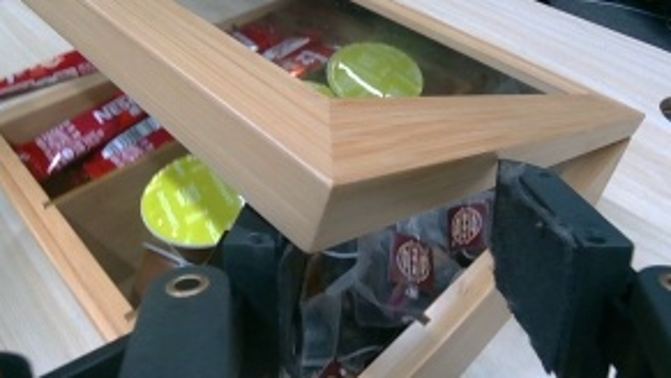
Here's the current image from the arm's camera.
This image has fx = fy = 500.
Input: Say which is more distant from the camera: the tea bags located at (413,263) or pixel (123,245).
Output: pixel (123,245)
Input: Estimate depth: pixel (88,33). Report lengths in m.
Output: 0.108 m
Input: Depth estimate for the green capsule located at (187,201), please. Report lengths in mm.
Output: 197 mm
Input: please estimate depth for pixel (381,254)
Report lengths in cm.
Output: 19.4 cm
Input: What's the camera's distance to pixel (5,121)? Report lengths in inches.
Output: 9.7 in
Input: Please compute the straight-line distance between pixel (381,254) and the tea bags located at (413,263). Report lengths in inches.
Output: 0.5 in
